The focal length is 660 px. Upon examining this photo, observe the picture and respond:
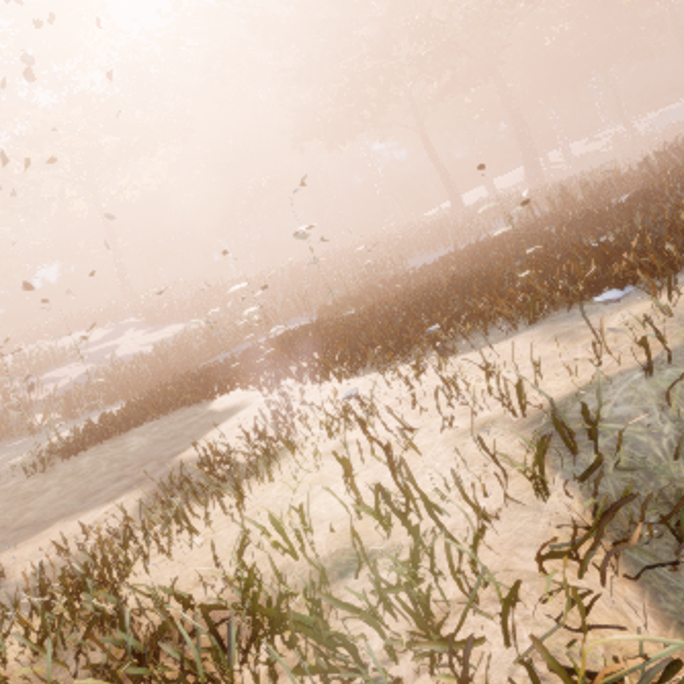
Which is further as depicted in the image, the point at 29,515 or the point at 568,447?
the point at 29,515

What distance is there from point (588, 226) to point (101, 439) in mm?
10537

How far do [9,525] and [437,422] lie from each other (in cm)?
716

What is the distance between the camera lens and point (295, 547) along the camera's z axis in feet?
14.1

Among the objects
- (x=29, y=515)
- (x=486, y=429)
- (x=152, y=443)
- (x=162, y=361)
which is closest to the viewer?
(x=486, y=429)

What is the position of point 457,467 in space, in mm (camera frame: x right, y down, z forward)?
(661, 742, 4289)

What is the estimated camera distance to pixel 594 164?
65.8m

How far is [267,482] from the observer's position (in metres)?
6.12

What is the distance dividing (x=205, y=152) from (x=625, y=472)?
7377cm

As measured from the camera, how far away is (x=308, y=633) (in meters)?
3.03

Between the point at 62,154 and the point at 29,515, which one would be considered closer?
the point at 29,515

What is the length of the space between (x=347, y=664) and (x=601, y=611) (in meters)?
1.08

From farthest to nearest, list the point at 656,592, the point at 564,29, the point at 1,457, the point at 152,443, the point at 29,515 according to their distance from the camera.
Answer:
the point at 564,29, the point at 1,457, the point at 152,443, the point at 29,515, the point at 656,592

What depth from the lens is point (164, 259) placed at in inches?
2880

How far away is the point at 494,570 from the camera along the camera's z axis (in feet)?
10.6

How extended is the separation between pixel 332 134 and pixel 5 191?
2666 cm

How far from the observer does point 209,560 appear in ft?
15.4

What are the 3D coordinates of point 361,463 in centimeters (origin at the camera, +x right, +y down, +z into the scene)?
(10, 89, 518)

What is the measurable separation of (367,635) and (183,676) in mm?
887

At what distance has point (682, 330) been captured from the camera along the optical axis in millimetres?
4947

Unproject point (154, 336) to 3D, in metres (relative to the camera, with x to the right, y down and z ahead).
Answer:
(-10.38, -0.35, 34.82)

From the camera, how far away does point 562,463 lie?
3699 millimetres

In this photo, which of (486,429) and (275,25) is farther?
(275,25)
